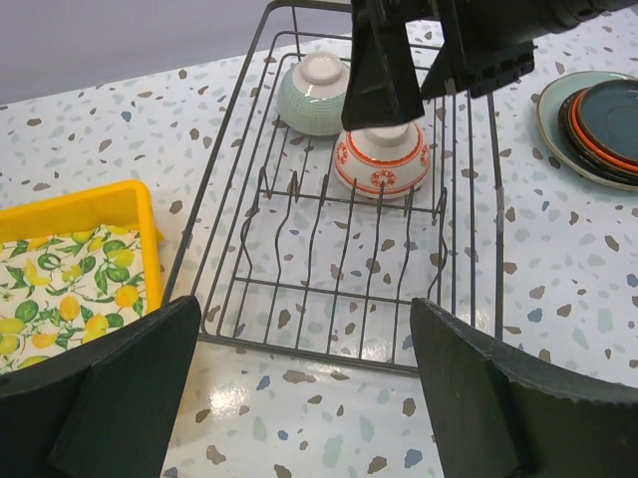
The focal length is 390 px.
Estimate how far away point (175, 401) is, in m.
0.123
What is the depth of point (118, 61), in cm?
55.9
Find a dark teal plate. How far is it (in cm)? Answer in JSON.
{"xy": [608, 110], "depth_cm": 47.1}
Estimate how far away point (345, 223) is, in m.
0.447
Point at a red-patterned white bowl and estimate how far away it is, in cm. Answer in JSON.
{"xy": [391, 156], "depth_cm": 41.1}
